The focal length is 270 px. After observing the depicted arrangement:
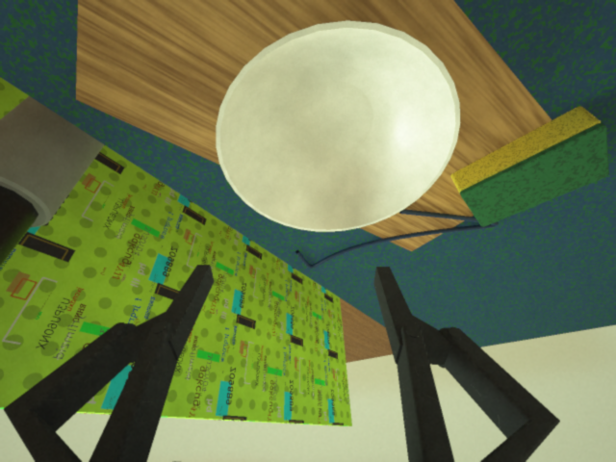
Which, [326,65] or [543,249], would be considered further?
[543,249]

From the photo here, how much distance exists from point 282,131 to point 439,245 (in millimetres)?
292

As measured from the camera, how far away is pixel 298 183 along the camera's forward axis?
278mm

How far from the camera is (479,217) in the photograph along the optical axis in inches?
11.94

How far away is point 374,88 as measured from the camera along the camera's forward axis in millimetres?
217

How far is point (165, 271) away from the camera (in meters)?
0.613

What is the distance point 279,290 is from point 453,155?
74.6 centimetres

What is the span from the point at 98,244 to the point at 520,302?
0.861 meters

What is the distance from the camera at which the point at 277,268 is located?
3.165ft

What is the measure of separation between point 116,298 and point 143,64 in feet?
1.514

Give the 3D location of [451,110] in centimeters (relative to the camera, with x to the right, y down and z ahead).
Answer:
(9.6, -8.1, 18.4)

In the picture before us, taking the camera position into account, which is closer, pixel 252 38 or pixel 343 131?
pixel 252 38

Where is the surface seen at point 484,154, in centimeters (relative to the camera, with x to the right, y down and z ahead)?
(17.8, -7.7, 27.7)

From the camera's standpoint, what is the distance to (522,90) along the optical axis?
0.746 feet

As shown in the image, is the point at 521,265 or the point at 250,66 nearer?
the point at 250,66

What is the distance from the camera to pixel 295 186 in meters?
0.277

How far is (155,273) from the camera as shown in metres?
0.593
